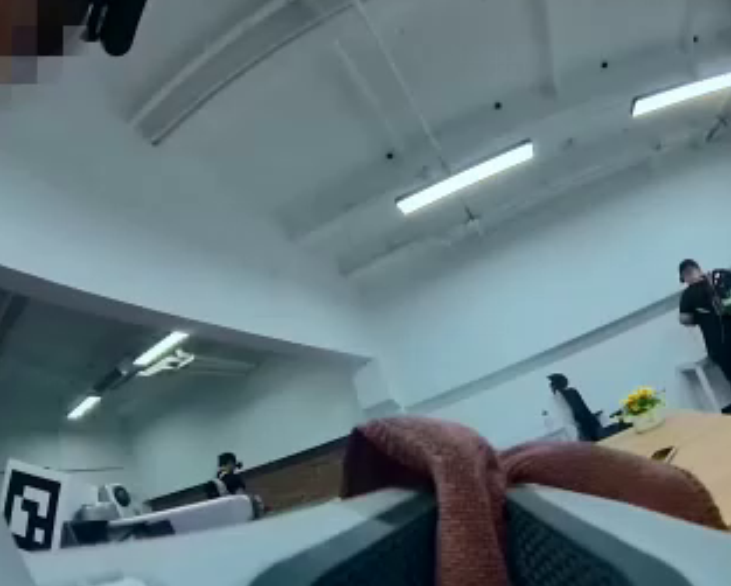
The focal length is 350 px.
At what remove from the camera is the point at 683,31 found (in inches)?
75.19

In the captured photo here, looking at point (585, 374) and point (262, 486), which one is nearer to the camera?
point (585, 374)

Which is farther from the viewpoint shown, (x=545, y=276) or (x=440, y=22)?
(x=545, y=276)

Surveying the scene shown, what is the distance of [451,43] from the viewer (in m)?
2.249

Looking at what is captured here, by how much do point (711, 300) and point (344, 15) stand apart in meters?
3.449

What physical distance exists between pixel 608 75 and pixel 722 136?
2.147 meters

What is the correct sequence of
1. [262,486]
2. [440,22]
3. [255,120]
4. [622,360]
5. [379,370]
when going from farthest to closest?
1. [262,486]
2. [379,370]
3. [622,360]
4. [255,120]
5. [440,22]

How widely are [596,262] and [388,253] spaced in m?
2.318

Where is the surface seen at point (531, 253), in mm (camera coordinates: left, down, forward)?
(-1810, -464, 3598)

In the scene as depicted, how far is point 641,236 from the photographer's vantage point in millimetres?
3005

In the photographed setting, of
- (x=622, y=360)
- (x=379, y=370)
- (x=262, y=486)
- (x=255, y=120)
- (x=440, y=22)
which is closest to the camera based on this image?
(x=440, y=22)

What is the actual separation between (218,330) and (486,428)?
2804 mm

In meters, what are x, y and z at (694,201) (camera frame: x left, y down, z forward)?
(-3.559, -1.116, 2.738)

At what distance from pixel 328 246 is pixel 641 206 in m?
3.556

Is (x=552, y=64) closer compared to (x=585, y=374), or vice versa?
(x=552, y=64)

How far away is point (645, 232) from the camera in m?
2.984

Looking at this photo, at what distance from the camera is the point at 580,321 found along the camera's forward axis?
3.175 m

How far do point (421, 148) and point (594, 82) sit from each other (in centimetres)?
169.8

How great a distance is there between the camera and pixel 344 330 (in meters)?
3.758

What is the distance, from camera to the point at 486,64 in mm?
2407

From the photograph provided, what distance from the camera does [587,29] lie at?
6.797 ft

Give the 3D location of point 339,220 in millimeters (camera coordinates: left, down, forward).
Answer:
(254, -681, 3420)

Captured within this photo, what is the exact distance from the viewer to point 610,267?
10.224ft
